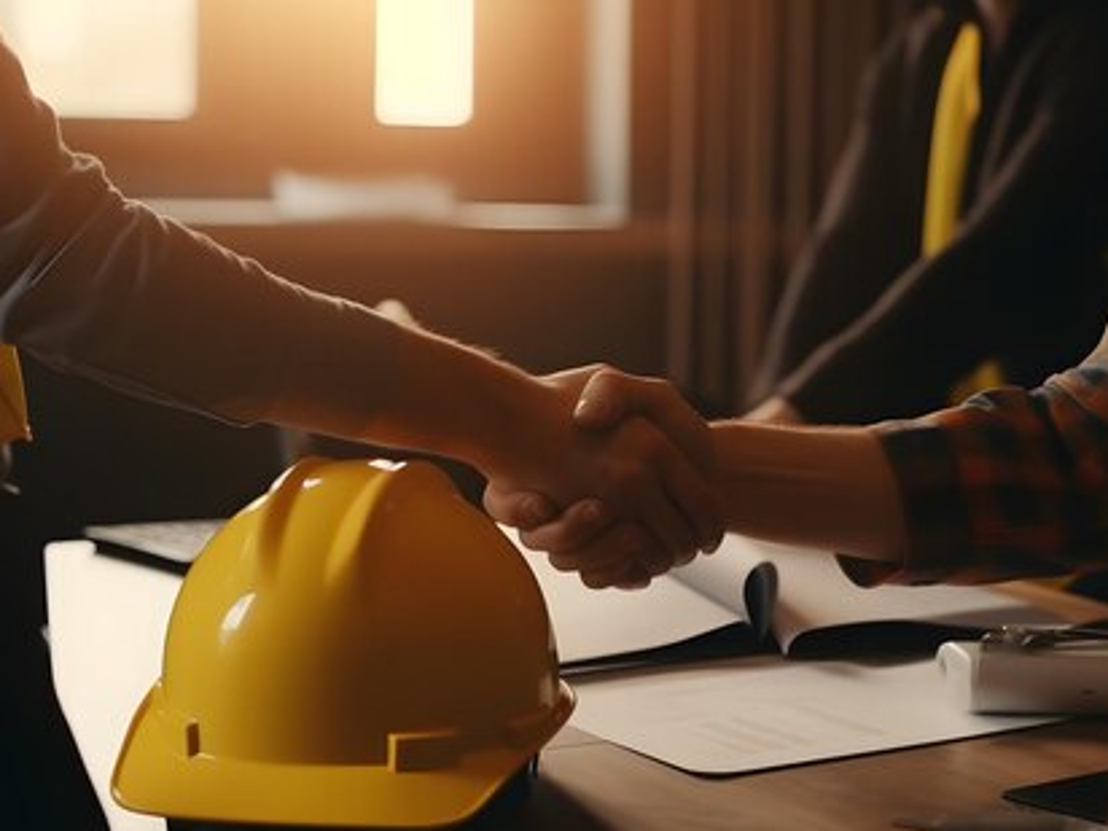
Question: From where this photo was taken, how far away is the hard hat brim at (x=310, y=783)?
(1) 4.8 feet (2) 9.7 feet (3) 2.4 feet
Answer: 1

Question: Distance between the pen on table at (x=1012, y=826) and the yellow hard hat at (x=345, y=660) please
(1) 1.2 feet (2) 2.5 feet (3) 5.1 feet (4) 10.6 feet
Answer: 1

Question: Give me the range from the camera to the pen on table at (x=1012, y=826).
(1) 1.0 feet (2) 4.7 feet (3) 10.1 feet (4) 2.2 feet
Answer: 2

Question: Distance between point (x=313, y=633) and the hard hat brim at (x=310, y=783) please
(1) 0.2 feet (2) 0.7 feet (3) 0.3 feet (4) 0.4 feet
Answer: 3

